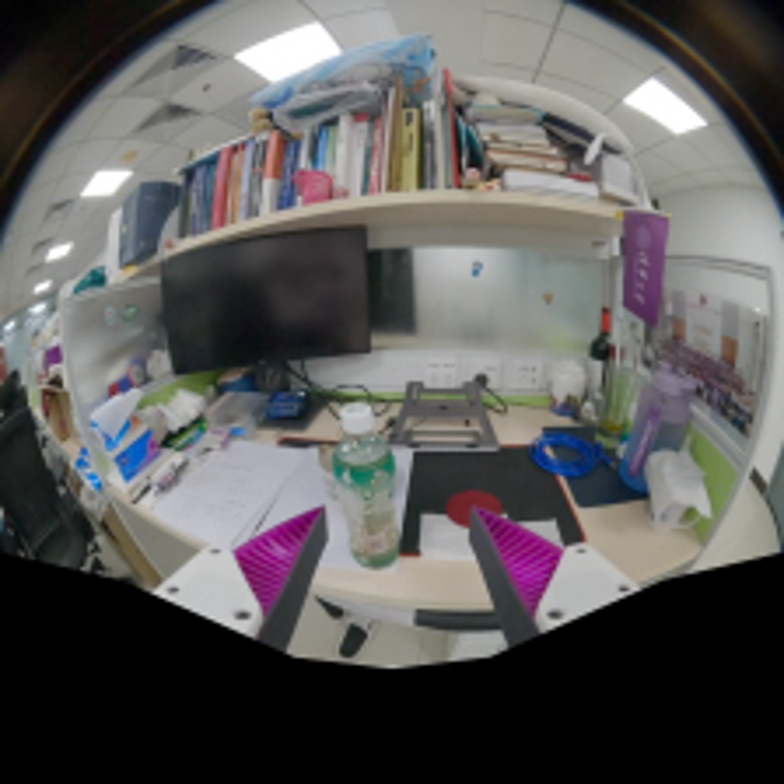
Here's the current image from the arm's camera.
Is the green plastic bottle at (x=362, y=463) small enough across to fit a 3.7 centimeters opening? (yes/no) no
